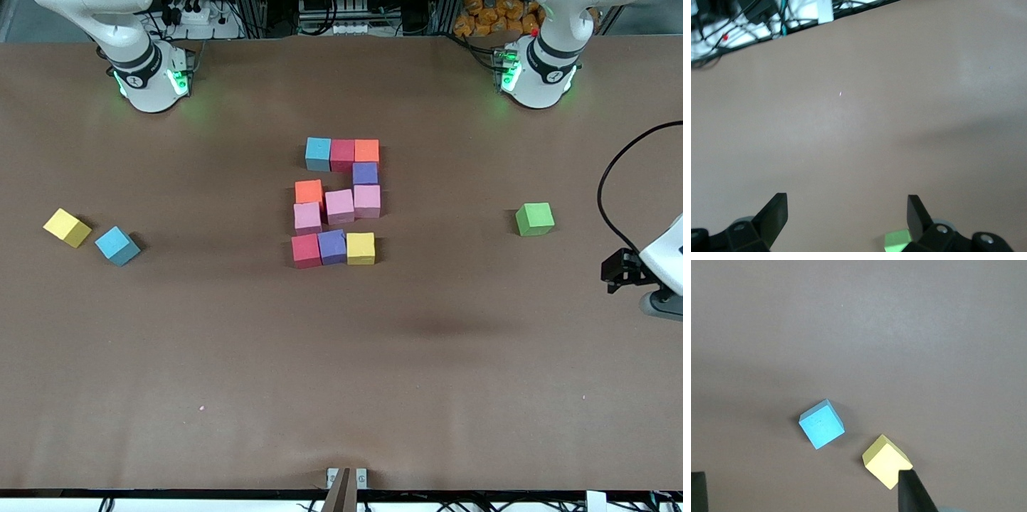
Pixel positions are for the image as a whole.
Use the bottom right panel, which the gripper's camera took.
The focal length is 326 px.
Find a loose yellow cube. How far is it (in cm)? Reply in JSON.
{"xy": [888, 462], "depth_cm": 57.3}
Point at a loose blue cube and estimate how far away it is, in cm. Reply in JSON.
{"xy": [821, 424], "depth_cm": 57.5}
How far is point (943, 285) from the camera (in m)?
0.61
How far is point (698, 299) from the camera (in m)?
0.62
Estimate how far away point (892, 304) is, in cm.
61.6
